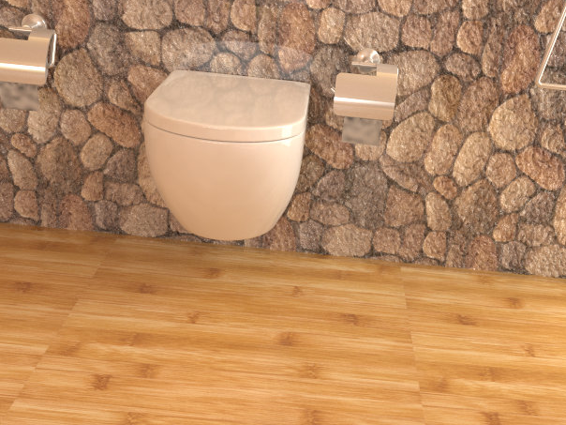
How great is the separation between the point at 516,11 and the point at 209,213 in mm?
950

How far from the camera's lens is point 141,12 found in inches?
87.0

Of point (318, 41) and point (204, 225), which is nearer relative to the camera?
point (204, 225)

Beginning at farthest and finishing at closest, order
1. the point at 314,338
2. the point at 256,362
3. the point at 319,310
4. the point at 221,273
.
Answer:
the point at 221,273 → the point at 319,310 → the point at 314,338 → the point at 256,362

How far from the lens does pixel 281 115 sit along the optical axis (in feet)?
6.23

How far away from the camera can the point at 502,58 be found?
219 centimetres

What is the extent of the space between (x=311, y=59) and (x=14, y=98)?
30.4 inches

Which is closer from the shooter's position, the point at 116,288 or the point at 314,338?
the point at 314,338

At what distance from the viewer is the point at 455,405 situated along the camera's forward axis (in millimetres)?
1767

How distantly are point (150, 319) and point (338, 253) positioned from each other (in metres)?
0.64

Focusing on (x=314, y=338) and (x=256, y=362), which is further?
(x=314, y=338)

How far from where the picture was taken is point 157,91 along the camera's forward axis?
2.01 m

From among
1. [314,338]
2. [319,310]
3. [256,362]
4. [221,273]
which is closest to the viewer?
[256,362]

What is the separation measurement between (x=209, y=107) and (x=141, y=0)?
465 millimetres

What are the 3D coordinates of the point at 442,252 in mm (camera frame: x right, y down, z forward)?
(464, 117, 2396)

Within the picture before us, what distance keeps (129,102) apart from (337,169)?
60 cm

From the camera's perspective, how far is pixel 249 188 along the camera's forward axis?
187cm

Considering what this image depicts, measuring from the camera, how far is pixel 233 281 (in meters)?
2.24

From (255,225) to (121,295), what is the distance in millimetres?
401

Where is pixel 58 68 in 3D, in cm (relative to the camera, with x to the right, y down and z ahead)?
(-60, -38, 228)

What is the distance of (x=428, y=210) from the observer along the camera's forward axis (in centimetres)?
235

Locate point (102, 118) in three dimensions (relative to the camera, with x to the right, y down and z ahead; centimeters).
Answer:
(-49, -26, 232)

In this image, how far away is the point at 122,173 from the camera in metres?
2.37
